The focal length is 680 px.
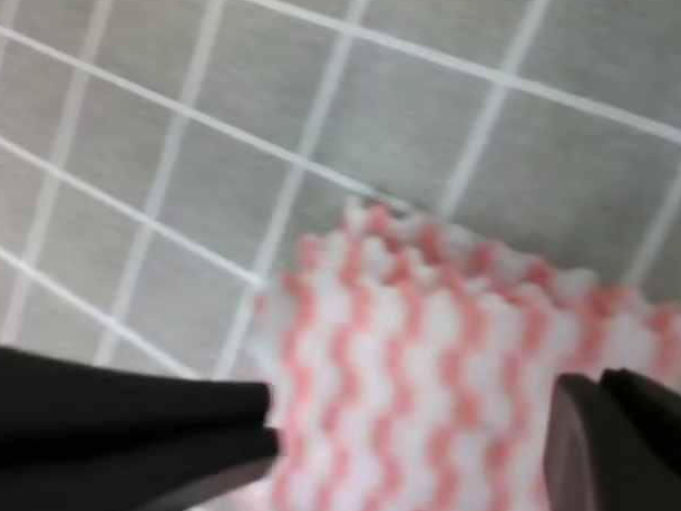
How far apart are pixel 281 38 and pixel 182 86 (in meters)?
0.038

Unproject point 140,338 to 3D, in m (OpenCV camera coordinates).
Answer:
(-0.067, 0.028, 0.226)

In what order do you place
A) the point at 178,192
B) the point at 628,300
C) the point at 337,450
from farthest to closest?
the point at 178,192 > the point at 337,450 > the point at 628,300

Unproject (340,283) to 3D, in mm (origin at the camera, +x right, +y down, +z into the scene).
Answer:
(0, 8, 184)

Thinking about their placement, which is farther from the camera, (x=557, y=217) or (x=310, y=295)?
(x=310, y=295)

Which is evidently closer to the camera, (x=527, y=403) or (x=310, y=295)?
(x=527, y=403)

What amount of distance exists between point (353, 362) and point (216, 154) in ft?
0.253

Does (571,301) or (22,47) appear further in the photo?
(22,47)

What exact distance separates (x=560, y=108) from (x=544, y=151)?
0.010m

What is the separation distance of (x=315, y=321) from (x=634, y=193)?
86mm

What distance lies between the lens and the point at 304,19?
192mm

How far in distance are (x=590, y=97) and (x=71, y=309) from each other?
0.181 metres

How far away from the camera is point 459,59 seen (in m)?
0.172

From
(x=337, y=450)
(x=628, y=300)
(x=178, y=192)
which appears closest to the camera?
(x=628, y=300)

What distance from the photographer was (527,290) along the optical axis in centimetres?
16.4

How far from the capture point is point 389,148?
0.181 metres

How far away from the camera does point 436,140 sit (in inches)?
6.89

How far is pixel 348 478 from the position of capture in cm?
18.3

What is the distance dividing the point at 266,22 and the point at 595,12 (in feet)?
0.293

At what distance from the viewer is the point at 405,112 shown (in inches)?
7.04

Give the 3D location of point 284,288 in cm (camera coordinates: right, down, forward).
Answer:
(-1.6, 0.9, 19.5)

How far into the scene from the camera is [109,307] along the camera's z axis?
0.232 metres

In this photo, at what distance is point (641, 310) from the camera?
15.4 cm
